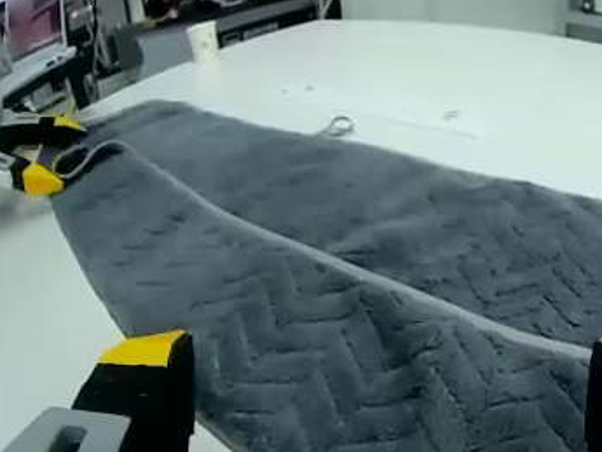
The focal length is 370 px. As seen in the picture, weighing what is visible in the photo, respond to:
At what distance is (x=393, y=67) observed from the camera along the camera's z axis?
1.639ft

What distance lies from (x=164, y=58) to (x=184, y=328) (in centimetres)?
277.9

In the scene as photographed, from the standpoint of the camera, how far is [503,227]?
19.3 cm

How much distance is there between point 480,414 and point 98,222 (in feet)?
0.982

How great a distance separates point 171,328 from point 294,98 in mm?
335

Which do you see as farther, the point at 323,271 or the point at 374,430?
the point at 323,271

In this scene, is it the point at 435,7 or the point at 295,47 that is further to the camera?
the point at 435,7

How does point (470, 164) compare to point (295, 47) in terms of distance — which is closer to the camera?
point (470, 164)

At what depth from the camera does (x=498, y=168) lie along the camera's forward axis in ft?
0.810

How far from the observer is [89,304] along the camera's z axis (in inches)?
8.23

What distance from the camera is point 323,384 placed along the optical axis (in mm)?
146

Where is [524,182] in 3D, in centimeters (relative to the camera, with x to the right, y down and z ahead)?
(15.3, -2.7, 22.1)

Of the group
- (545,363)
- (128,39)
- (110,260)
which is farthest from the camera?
(128,39)

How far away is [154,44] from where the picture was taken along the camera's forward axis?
2452mm

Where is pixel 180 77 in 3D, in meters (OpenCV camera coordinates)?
(-0.253, -0.284, 0.675)

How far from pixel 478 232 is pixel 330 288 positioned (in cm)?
9.1

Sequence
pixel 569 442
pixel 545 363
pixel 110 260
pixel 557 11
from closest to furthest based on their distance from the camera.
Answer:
pixel 569 442 → pixel 545 363 → pixel 110 260 → pixel 557 11

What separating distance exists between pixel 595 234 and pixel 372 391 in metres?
0.158

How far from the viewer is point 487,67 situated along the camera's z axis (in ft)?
1.486

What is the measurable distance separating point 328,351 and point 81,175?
0.354 meters

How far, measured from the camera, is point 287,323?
0.576ft

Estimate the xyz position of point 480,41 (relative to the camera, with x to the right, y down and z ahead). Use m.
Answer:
(0.344, -0.363, 0.598)

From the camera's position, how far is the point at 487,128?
30.0cm
